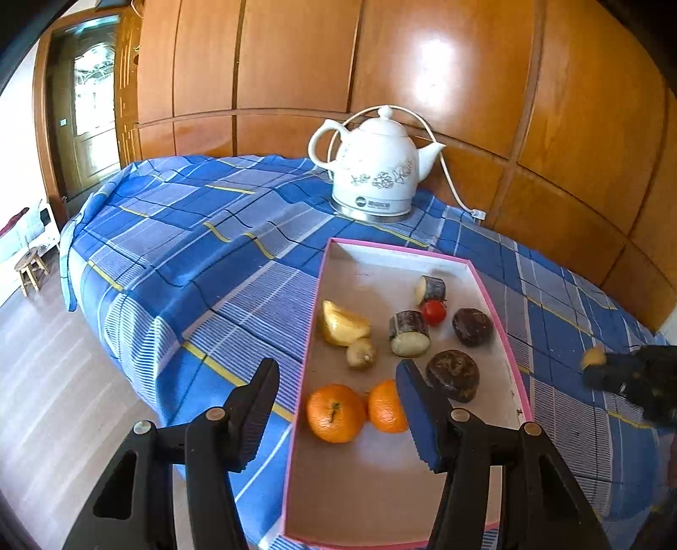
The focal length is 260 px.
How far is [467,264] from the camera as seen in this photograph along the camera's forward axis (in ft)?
1.011

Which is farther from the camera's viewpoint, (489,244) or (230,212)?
(489,244)

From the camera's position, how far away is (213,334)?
0.223 meters

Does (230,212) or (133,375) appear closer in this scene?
(133,375)

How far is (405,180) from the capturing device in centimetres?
38.2

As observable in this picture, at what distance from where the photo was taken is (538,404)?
0.195 meters

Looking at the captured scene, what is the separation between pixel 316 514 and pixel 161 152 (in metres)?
1.301

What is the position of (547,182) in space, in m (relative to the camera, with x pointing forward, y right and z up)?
(0.385, 0.458, 0.245)

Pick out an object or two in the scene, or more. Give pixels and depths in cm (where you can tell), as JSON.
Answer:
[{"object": "cord", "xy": [453, 186]}, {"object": "white ceramic kettle", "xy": [375, 169], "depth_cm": 36.8}, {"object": "small stool", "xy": [26, 268]}, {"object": "pink-rimmed tray", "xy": [451, 275], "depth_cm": 32.1}, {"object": "cherry tomato", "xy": [434, 312], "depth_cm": 24.9}, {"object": "small tan fruit", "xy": [361, 353], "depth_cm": 20.1}]

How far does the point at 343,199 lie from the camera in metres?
0.427

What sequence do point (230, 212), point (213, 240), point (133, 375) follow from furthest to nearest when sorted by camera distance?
point (230, 212)
point (213, 240)
point (133, 375)

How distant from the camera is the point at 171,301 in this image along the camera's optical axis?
215mm

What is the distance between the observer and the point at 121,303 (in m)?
0.226

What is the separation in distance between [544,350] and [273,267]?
1.213 ft

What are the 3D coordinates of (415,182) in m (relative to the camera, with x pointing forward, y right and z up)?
(0.401, 0.134, 0.193)

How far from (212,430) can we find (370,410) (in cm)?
12.1

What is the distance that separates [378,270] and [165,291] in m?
0.260

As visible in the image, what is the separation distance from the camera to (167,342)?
0.197 m
